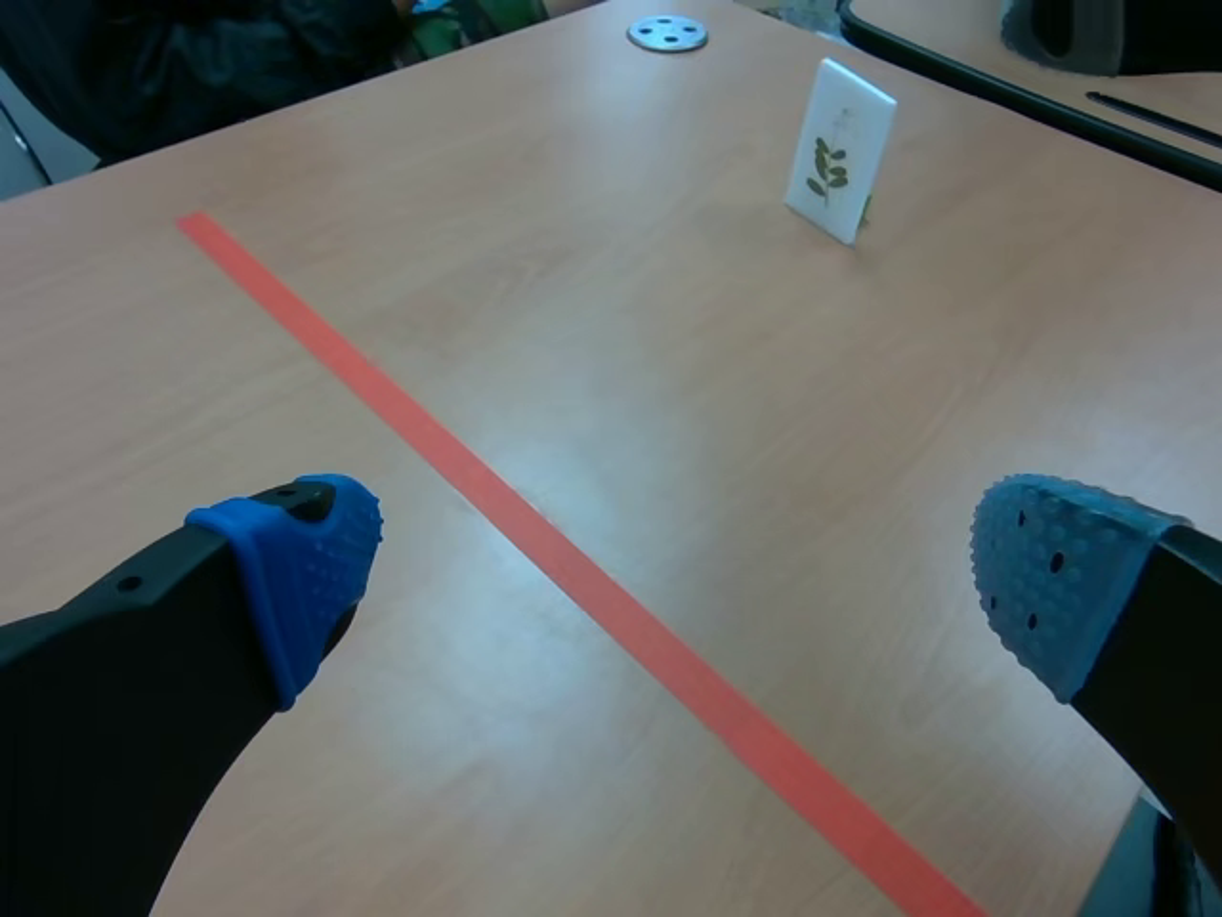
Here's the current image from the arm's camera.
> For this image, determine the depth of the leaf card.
Around 0.458 m
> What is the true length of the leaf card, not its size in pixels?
Around 0.091 m
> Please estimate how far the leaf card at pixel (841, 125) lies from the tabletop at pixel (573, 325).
Around 0.210 m
